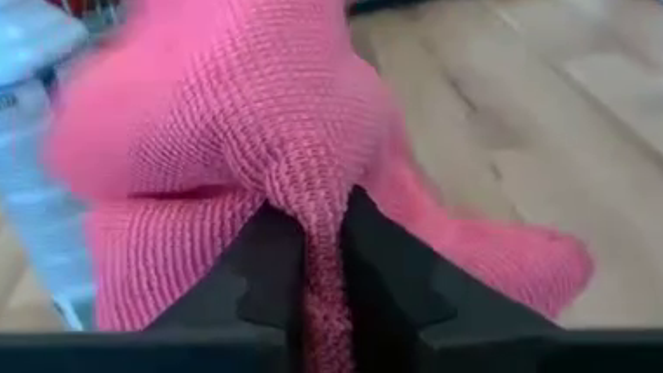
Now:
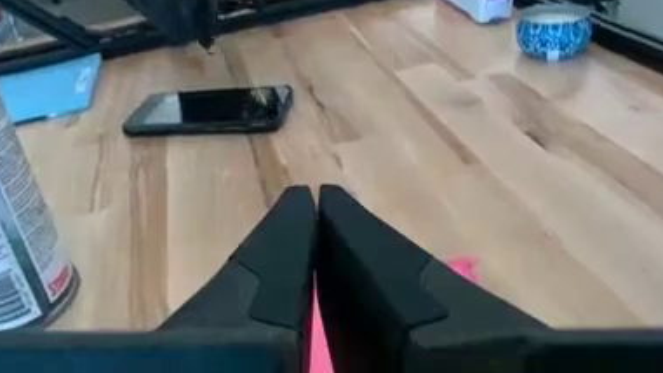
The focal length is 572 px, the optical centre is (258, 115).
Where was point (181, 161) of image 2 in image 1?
hidden
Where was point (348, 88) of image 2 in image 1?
[502, 81]
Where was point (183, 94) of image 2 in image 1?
hidden
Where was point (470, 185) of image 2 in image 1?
out of view
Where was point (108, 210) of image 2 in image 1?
hidden
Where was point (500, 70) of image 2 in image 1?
out of view
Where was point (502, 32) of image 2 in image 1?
out of view
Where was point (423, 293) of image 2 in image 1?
on the gripper
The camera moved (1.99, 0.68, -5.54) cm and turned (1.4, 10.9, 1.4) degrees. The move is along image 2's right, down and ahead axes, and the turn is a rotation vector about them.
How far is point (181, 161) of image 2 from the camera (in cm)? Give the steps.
In image 1: hidden, so can't triangulate
Estimated depth ≈ 46.8 cm
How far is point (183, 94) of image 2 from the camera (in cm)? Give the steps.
In image 1: hidden, so can't triangulate
Estimated depth ≈ 57.6 cm
